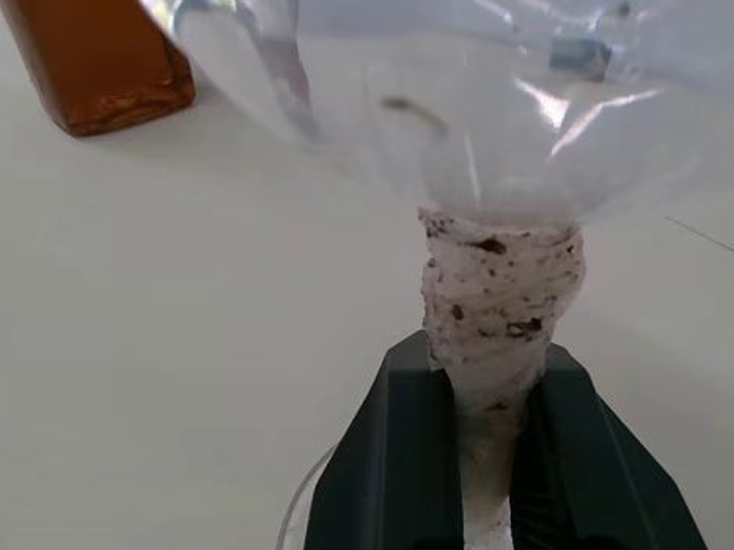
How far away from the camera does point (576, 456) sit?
6.3 cm

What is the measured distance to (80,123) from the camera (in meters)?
0.246

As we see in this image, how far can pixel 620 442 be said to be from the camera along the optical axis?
0.066 metres

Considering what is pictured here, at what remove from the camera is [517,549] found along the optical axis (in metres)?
0.076

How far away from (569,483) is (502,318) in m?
0.018

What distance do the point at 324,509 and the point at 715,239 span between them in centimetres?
17.2

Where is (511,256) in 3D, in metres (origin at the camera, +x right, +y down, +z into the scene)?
(0.014, -0.002, 0.061)

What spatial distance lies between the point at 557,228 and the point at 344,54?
26 millimetres

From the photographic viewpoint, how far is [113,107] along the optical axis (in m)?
0.252

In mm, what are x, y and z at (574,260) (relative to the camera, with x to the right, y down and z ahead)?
(21, -1, 62)

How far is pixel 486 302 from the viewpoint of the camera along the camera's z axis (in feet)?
0.210

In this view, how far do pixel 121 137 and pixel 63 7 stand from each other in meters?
0.048

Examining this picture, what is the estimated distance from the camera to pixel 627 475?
62mm

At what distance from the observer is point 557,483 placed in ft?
0.202

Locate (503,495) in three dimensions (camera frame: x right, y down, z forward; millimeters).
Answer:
(18, 30, 81)

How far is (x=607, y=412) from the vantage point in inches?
2.73
